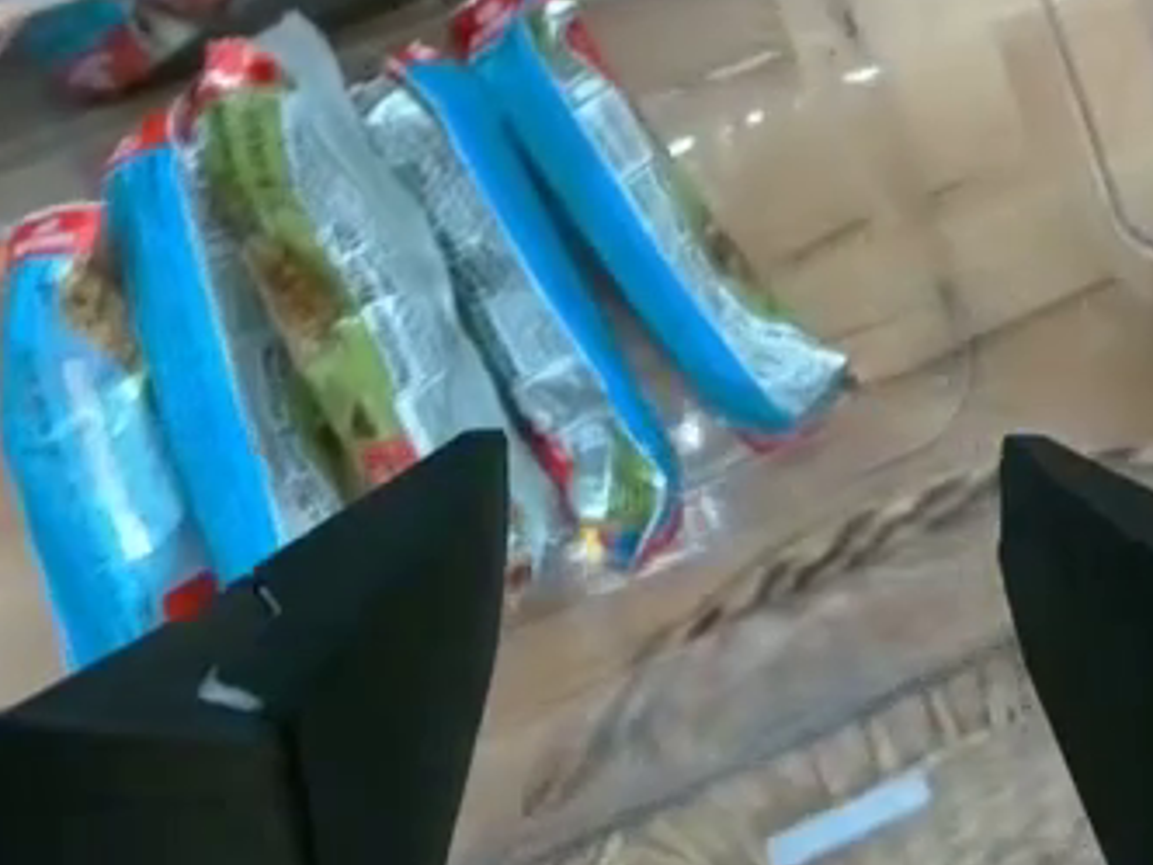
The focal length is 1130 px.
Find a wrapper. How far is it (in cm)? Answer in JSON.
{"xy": [81, 449], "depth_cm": 23.3}
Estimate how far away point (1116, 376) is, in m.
0.302
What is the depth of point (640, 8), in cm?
28.3
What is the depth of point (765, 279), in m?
0.287
